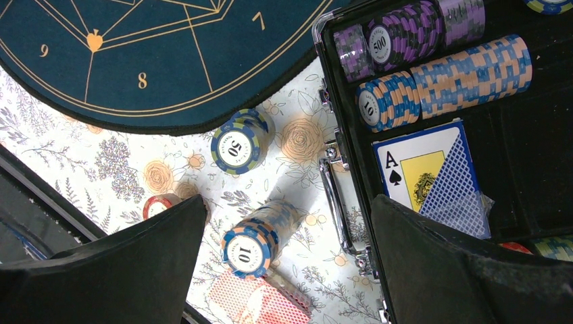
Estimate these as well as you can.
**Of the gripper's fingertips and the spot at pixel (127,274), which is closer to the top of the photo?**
the gripper's fingertips

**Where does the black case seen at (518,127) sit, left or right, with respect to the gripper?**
right

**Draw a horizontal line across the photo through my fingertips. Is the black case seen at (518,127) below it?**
no

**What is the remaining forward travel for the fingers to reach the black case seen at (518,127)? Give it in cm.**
approx. 7.5 cm

